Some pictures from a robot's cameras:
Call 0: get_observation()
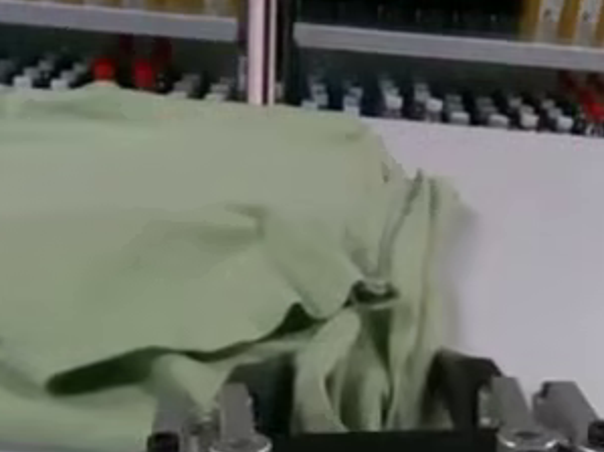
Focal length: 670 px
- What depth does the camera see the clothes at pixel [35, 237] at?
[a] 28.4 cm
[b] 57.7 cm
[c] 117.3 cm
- a
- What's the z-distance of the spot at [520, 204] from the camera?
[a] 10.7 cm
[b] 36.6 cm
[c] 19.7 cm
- b
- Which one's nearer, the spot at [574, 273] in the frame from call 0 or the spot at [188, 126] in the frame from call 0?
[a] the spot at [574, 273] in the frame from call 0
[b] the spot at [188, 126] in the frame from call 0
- a
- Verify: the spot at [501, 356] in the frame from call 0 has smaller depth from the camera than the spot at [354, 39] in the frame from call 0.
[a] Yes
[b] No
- a
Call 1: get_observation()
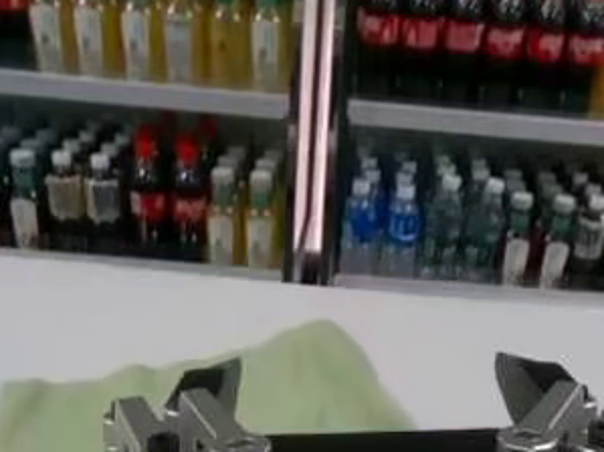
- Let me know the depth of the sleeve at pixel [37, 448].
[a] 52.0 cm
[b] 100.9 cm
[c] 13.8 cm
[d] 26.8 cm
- d
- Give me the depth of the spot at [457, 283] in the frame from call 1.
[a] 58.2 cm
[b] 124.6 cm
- b
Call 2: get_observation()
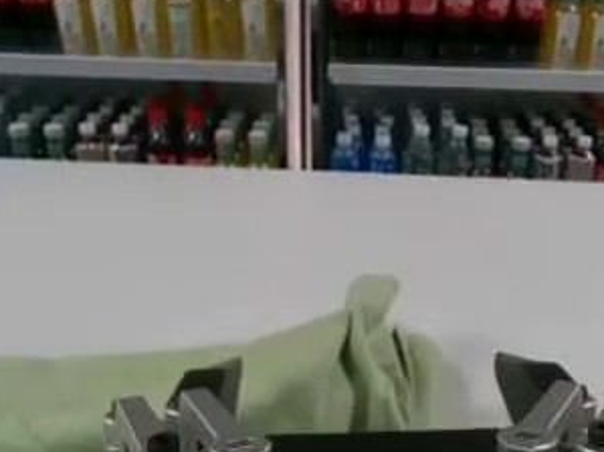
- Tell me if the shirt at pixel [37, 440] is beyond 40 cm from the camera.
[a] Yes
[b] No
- b
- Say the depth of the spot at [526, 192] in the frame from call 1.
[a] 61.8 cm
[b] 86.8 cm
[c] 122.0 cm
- c
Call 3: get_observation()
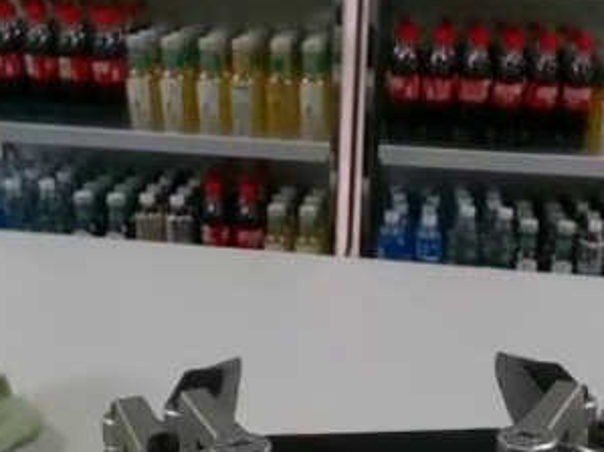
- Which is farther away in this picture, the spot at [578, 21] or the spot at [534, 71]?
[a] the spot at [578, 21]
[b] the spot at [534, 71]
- a
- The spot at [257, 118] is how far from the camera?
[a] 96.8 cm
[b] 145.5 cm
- b
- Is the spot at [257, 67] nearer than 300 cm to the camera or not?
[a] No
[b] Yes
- b
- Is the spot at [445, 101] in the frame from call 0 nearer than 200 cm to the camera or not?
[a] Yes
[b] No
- a
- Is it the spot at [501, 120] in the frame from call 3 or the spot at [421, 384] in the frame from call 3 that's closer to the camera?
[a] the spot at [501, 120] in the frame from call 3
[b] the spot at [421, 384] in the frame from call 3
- b
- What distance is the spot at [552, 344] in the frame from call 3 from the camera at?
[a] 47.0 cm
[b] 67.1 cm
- a
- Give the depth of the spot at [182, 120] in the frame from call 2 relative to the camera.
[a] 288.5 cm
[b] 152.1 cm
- b
